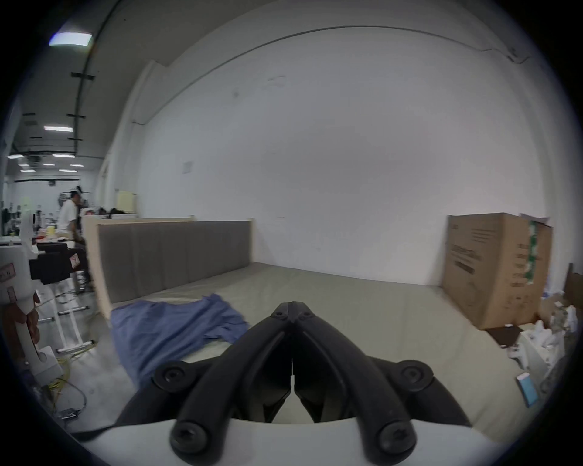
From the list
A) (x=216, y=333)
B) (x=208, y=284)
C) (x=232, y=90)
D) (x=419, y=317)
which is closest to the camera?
(x=216, y=333)

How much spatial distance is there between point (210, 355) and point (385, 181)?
1296 millimetres

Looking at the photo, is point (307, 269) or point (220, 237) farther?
point (307, 269)

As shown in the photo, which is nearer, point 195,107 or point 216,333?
point 216,333

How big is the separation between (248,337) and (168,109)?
3864 millimetres

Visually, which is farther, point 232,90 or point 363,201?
point 232,90

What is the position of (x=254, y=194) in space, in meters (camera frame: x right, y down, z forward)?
(-0.315, -0.335, 1.447)

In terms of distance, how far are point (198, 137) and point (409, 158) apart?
2226mm

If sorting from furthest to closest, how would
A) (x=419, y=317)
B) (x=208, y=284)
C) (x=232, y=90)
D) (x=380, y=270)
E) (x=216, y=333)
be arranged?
(x=232, y=90) → (x=380, y=270) → (x=208, y=284) → (x=419, y=317) → (x=216, y=333)

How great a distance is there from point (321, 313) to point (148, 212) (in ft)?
10.661

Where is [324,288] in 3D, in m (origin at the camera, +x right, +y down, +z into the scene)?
(0.189, 0.315, 0.933)

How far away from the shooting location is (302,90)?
1.211m

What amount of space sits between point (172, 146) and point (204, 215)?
1.407 meters

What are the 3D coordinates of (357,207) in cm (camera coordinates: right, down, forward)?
(45.5, -17.9, 112.7)

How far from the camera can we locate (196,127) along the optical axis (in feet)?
5.709

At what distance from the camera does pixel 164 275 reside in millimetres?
716

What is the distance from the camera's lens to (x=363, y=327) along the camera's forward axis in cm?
54.9

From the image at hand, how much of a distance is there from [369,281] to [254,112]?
1789 millimetres

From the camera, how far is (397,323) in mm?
547

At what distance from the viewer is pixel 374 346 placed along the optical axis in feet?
1.420

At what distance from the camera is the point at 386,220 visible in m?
1.050

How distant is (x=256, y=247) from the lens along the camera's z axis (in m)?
1.469

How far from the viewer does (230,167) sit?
1.538 m
